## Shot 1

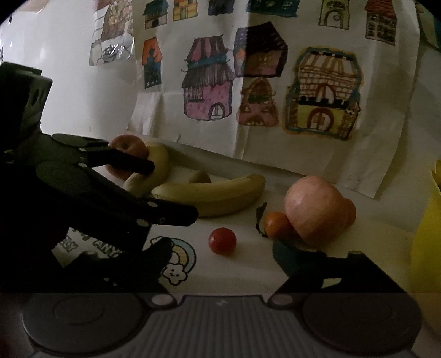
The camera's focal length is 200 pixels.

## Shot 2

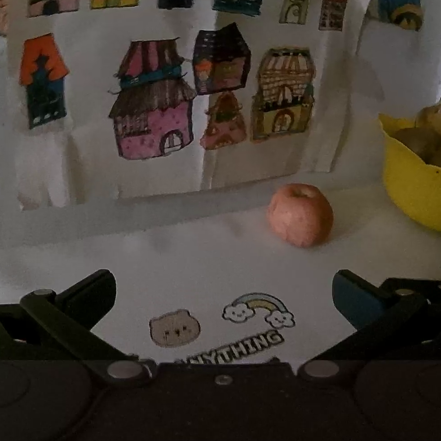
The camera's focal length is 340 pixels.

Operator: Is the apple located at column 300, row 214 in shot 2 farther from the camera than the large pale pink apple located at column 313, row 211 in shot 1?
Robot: Yes.
